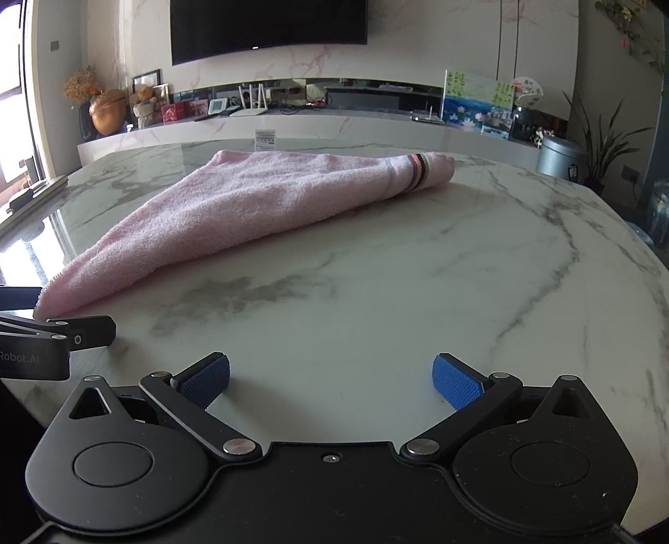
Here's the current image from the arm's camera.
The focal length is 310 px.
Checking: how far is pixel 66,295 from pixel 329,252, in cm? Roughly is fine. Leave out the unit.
21
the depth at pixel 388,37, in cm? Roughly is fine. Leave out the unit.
123
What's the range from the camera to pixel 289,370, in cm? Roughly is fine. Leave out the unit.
15
